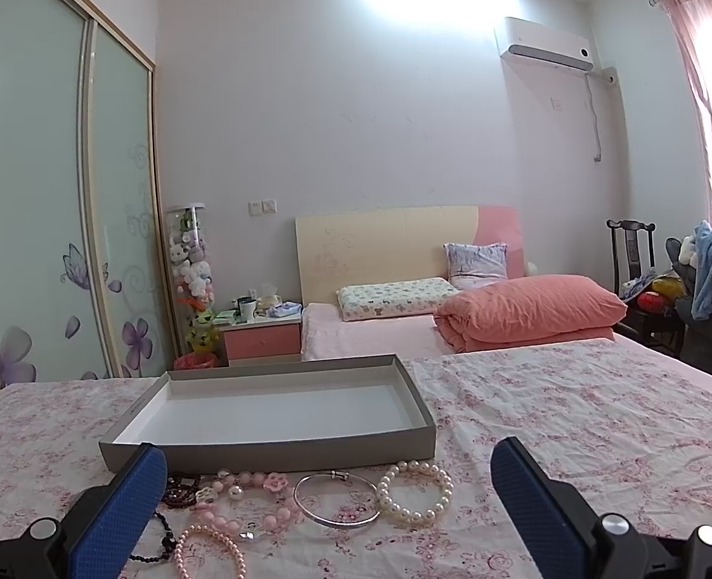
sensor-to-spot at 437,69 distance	2.35 meters
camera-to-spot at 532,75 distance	2.42 meters
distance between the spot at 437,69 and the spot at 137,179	2.05 meters
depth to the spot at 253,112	2.27 meters
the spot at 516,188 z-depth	2.52 meters
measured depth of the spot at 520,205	2.54 meters
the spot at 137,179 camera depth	1.97 meters
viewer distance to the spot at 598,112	2.50 meters
